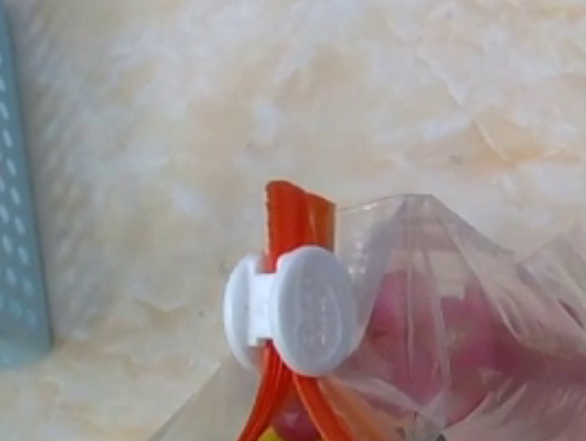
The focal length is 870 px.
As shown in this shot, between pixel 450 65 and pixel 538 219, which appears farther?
pixel 450 65

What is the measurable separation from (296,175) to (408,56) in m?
0.083

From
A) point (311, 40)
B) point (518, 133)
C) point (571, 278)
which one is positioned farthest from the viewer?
point (311, 40)

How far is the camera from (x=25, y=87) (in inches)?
18.53

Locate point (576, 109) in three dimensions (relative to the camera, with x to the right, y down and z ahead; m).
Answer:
(0.138, -0.055, 0.415)

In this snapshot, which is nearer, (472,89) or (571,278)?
(571,278)

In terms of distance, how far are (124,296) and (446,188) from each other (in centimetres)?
16.2

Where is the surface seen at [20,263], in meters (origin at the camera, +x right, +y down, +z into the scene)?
(-0.117, 0.020, 0.398)

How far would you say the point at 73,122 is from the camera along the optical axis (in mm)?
460

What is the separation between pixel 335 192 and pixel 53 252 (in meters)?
0.139

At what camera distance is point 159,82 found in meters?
0.459

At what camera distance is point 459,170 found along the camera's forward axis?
41.6cm

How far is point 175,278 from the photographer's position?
42.4 cm

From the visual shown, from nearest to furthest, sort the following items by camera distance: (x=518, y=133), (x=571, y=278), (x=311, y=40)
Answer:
1. (x=571, y=278)
2. (x=518, y=133)
3. (x=311, y=40)

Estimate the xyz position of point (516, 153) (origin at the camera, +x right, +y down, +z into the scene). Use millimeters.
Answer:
(108, -33, 414)

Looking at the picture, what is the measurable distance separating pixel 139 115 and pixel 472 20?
6.80 inches

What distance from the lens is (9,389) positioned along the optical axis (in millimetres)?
421

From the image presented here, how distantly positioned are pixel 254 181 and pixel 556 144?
14.8 cm

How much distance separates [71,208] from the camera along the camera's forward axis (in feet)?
1.460

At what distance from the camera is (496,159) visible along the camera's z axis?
0.414 m

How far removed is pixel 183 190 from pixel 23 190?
0.239 ft

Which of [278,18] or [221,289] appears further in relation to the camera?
[278,18]

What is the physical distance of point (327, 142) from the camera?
43.3cm
